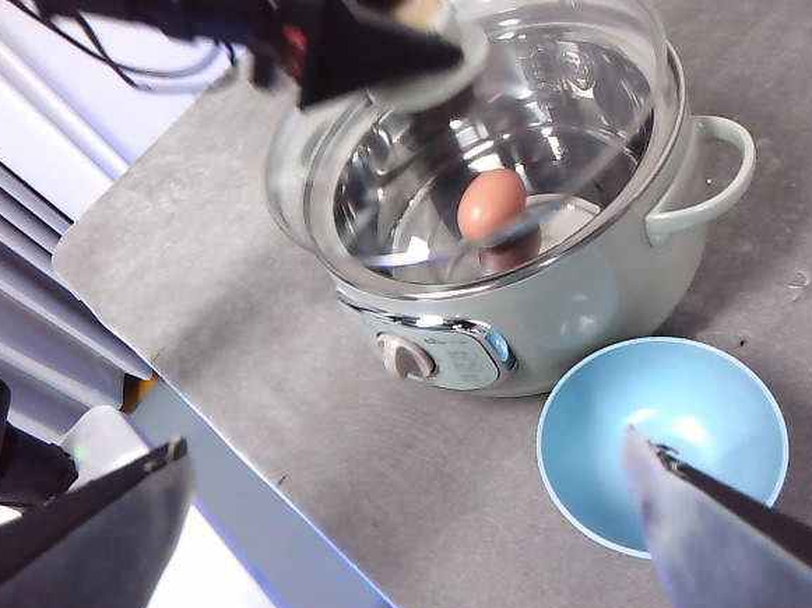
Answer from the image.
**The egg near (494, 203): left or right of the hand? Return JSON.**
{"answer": "right"}

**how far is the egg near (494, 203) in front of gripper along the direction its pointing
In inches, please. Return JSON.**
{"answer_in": 11.8}

